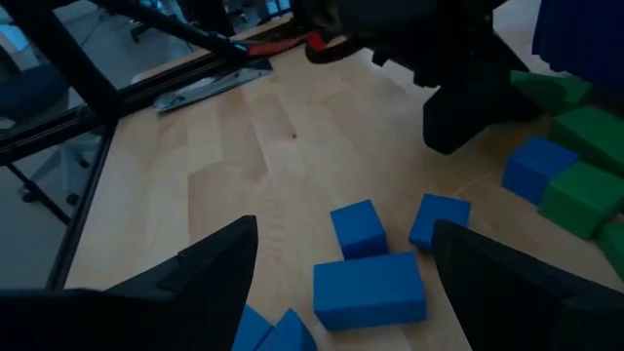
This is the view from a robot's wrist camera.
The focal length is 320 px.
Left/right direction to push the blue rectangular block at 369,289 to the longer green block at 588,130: right.
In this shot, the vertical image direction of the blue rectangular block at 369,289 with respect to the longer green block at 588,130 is down.
